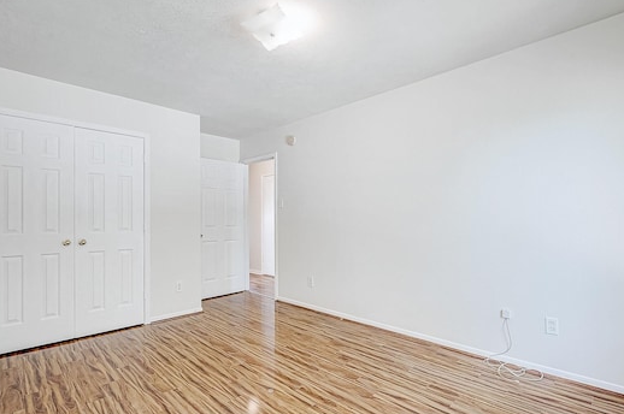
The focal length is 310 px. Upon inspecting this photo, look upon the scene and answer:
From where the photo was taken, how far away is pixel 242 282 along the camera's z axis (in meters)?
5.13

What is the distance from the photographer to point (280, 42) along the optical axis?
2.18 m

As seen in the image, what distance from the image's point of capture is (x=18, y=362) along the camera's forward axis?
258cm

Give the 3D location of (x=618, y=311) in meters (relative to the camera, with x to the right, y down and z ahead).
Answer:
(2.06, 0.70, 2.04)

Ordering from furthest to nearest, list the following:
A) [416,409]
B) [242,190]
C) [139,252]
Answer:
[242,190]
[139,252]
[416,409]

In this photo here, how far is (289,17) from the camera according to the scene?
2.13 m

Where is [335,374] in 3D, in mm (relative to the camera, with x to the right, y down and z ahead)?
(183, 1297, 2357)

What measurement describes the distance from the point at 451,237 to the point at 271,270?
4497 mm

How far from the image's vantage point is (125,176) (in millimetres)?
3480

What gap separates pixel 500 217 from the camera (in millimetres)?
2577

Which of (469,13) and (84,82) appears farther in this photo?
(84,82)

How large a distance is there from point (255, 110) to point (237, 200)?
1.70 m

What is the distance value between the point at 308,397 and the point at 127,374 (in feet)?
4.73

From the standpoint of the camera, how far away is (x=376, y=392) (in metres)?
2.10

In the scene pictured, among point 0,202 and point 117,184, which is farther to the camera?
point 117,184

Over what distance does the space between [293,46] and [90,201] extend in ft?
8.34

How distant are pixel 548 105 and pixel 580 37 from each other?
0.47 metres

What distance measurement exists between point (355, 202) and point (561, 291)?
6.69ft

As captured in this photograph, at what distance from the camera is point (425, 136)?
10.1 feet

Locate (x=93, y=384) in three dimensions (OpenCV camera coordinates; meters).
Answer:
(-1.58, 1.29, 2.24)

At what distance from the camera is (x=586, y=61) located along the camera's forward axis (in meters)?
2.24

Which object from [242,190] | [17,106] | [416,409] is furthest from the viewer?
[242,190]

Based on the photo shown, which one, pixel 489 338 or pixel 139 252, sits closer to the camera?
pixel 489 338
